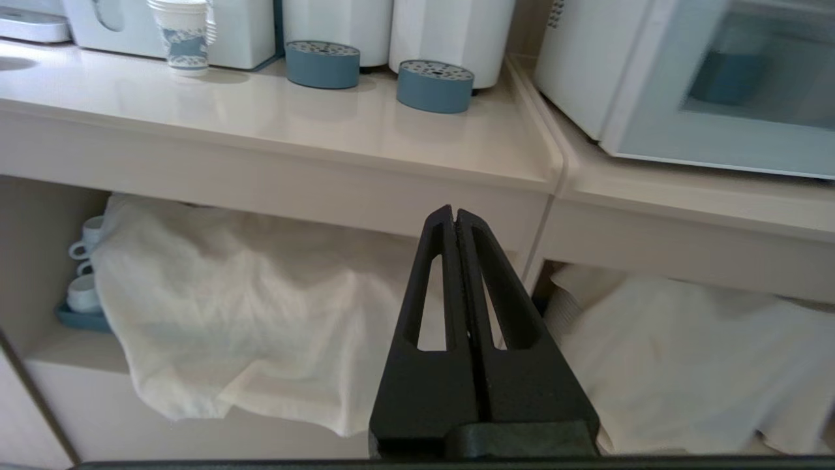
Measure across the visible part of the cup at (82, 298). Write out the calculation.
Real size ≈ 7.1 cm
Endpoints: (77, 277), (86, 313)
Size in pixels = sqrt((86 - 77)^2 + (313 - 277)^2) = 37 px
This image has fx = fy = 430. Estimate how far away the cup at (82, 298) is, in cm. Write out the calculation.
Distance from the camera = focal length * real size / size in pixels = 430 * 7.1 / 37 = 82.5 cm
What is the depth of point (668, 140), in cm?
54.2
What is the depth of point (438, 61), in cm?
70.5
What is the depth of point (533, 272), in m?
0.56
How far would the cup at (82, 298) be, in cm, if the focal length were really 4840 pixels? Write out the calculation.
Distance from the camera = focal length * real size / size in pixels = 4840 * 7.1 / 37 = 928.8 cm
